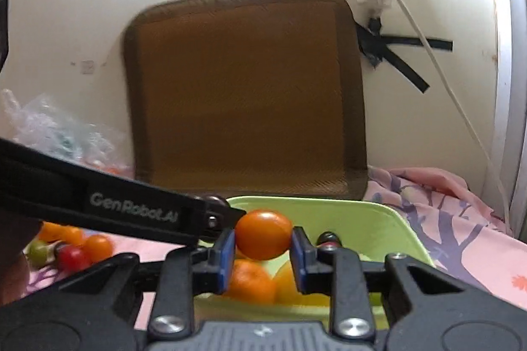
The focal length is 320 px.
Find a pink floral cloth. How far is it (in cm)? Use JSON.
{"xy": [457, 227], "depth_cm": 33.1}
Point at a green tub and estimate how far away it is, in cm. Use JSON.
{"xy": [372, 229], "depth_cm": 29.4}
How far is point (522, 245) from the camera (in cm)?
26.7
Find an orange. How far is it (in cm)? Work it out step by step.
Location: (262, 231)
Opposite edges: (259, 260), (266, 209)
Size in pixels = √((266 - 259)² + (260 - 209)²) = 51 px
True size ≈ 2.3 cm
Distance from the camera = focal length · true size / size in pixels = 320 · 2.3 / 51 = 14.4 cm
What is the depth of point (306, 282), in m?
0.10
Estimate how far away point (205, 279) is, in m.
0.09
